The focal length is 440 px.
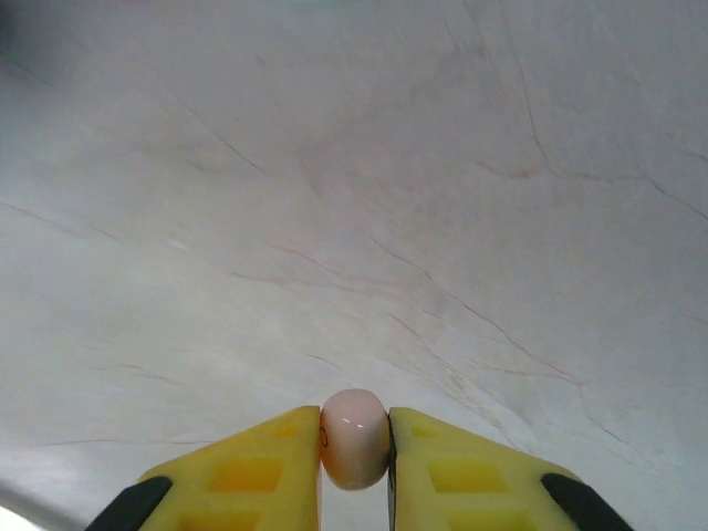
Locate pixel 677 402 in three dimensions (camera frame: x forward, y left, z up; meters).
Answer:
(0.172, -0.131, -0.054)

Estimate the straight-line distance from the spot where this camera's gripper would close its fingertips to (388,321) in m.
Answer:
0.102

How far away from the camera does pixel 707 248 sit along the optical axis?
167 mm

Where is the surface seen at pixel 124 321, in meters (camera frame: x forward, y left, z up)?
(0.220, 0.114, -0.028)

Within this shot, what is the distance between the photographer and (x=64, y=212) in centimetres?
22.4

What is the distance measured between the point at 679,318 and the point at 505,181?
0.284 ft

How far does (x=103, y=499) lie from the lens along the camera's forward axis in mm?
229

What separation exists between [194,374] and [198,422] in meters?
0.024

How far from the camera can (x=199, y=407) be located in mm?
214

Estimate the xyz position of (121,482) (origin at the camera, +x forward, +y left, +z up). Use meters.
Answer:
(0.226, 0.120, -0.113)

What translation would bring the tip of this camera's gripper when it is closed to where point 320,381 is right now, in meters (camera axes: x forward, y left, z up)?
(0.108, 0.015, -0.018)

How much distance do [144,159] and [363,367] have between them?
147 millimetres

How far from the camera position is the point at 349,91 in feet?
0.628

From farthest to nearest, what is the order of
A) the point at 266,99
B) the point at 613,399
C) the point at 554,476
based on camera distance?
the point at 266,99, the point at 613,399, the point at 554,476

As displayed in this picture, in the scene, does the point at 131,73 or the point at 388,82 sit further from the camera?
the point at 131,73

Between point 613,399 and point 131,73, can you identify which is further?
point 131,73

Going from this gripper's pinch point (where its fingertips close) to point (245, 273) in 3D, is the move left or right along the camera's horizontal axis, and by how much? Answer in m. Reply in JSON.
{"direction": "left", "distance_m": 0.051}

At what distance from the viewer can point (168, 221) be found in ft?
0.697

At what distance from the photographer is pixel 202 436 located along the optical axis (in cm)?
21.5

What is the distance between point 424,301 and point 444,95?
0.289 feet

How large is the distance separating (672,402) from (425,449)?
15.6 centimetres

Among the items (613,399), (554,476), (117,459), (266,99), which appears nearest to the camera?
(554,476)

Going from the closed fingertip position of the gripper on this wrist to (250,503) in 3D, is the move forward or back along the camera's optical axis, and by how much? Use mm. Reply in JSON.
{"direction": "back", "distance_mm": 35}

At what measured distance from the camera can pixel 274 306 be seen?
8.02 inches

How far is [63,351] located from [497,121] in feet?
0.797

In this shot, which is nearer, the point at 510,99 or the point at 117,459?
the point at 510,99

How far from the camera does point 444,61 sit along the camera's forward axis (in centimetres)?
18.3
